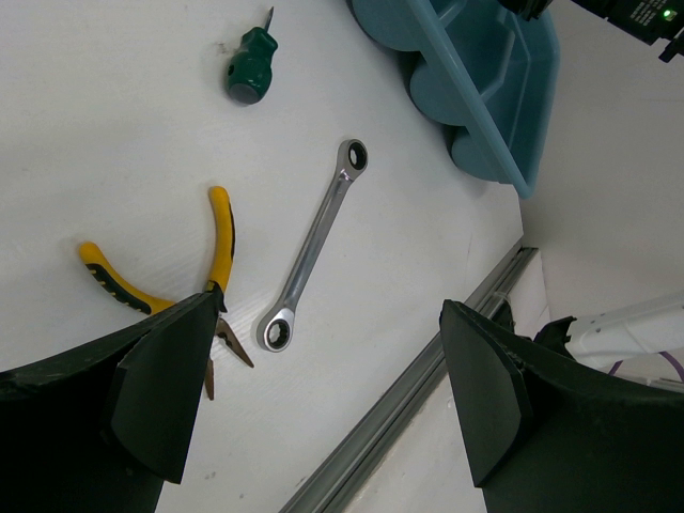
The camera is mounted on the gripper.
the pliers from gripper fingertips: 7.0 inches.
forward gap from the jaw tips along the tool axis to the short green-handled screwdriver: 8.7 inches.
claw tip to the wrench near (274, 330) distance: 9.1 inches.
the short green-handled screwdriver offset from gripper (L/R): 2.6 inches left.
